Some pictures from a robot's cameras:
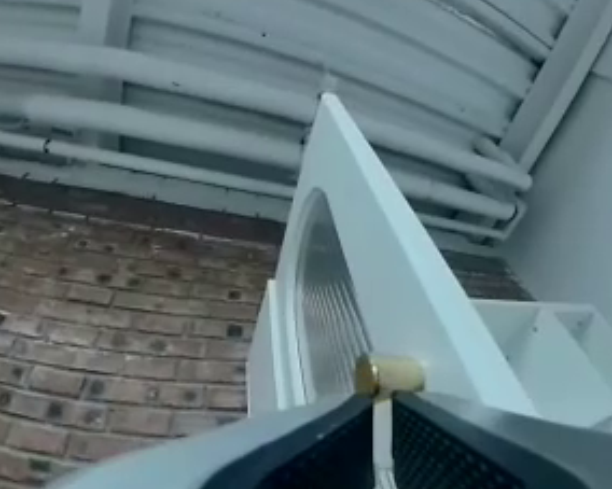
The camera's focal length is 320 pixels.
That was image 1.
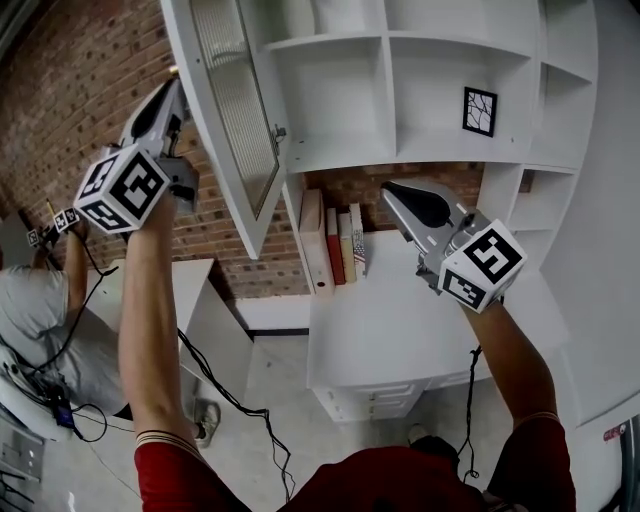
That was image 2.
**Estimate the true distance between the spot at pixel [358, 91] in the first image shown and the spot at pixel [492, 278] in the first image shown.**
Roughly 104.2 cm.

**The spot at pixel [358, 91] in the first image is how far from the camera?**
Roughly 129.9 cm.

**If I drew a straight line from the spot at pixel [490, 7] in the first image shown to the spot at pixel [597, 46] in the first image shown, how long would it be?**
Roughly 55.6 cm.

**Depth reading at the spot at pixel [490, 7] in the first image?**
Roughly 105.8 cm.

